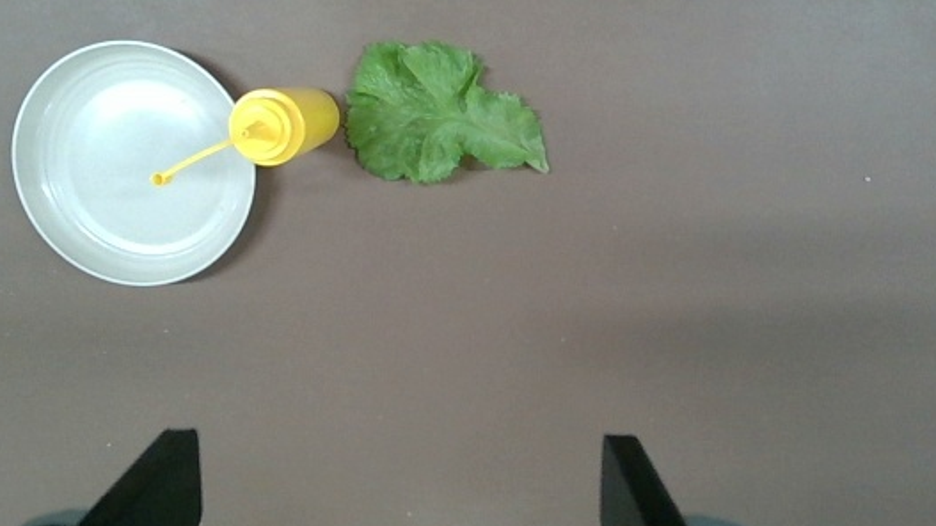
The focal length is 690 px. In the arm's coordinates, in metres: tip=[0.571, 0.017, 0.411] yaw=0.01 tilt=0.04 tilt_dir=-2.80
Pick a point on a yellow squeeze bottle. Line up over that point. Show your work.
Yellow squeeze bottle: at (286, 125)
Going straight down, the gripper lands at: (452, 208)
Offset right in the image: about -0.096 m
Offset up in the image: about 0.073 m
Image right, in the arm's axes = (cos(yaw), sin(yaw)) = (cos(0.01), sin(0.01)) = (1.000, 0.010)
Image up, in the arm's axes = (-sin(yaw), cos(yaw)) = (-0.010, 1.000)
Move = offset right * image right + offset up * image up = -0.096 * (1.000, 0.010) + 0.073 * (-0.010, 1.000) = (-0.097, 0.072) m
New position = tip + move = (0.571, 0.017) + (-0.097, 0.072) = (0.474, 0.089) m
Length of the move = sqrt((-0.097)^2 + 0.072^2) = 0.121 m
Lined up to begin with (within 0.02 m)? 0.121 >= 0.02, so no
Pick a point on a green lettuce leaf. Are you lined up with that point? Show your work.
Green lettuce leaf: at (437, 114)
Going straight down, the gripper lands at: (452, 208)
Offset right in the image: about -0.011 m
Offset up in the image: about 0.077 m
Image right, in the arm's axes = (cos(yaw), sin(yaw)) = (cos(0.01), sin(0.01)) = (1.000, 0.010)
Image up, in the arm's axes = (-sin(yaw), cos(yaw)) = (-0.010, 1.000)
Move = offset right * image right + offset up * image up = -0.011 * (1.000, 0.010) + 0.077 * (-0.010, 1.000) = (-0.012, 0.077) m
New position = tip + move = (0.571, 0.017) + (-0.012, 0.077) = (0.559, 0.094) m
Length of the move = sqrt((-0.012)^2 + 0.077^2) = 0.078 m
Lined up (within 0.02 m)? 0.078 >= 0.02, so no
